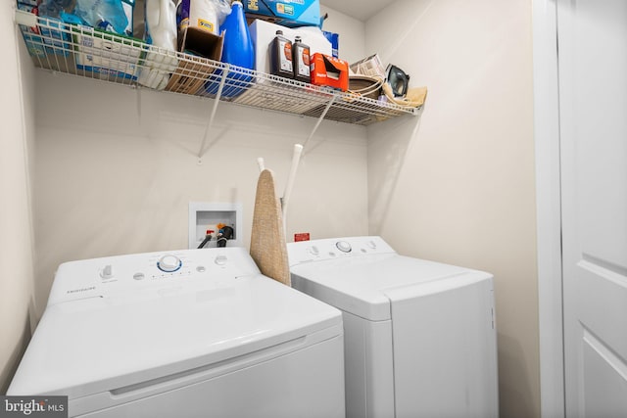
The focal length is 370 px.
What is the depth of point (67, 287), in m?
1.137
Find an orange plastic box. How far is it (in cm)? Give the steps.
Pixel: (329, 71)
Edge pixels: (312, 62), (348, 81)
Size in pixels = sqrt((348 - 312)^2 + (81 - 62)^2) = 41 px
Real size ≈ 17.5 cm
Depth = focal length * real size / size in pixels = 370 * 17.5 / 41 = 157.9 cm
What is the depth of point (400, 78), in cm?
192.2
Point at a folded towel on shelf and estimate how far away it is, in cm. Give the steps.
Pixel: (409, 98)
Edge pixels: (385, 94), (425, 98)
Size in pixels = sqrt((425 - 385)^2 + (98 - 94)^2) = 40 px
Real size ≈ 20.3 cm
Depth = focal length * real size / size in pixels = 370 * 20.3 / 40 = 187.8 cm
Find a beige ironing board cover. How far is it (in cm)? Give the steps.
Pixel: (268, 231)
Edge pixels: (263, 170), (274, 279)
Size in pixels = sqrt((274 - 263)^2 + (279 - 170)^2) = 110 px
Real size ≈ 41.7 cm
Depth = focal length * real size / size in pixels = 370 * 41.7 / 110 = 140.3 cm
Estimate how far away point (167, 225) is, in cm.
159.5
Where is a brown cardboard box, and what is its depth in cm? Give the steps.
Pixel: (195, 62)
Edge pixels: (181, 92), (208, 31)
Size in pixels = sqrt((208 - 181)^2 + (92 - 31)^2) = 67 px
Real size ≈ 24.4 cm
Depth = focal length * real size / size in pixels = 370 * 24.4 / 67 = 134.7 cm
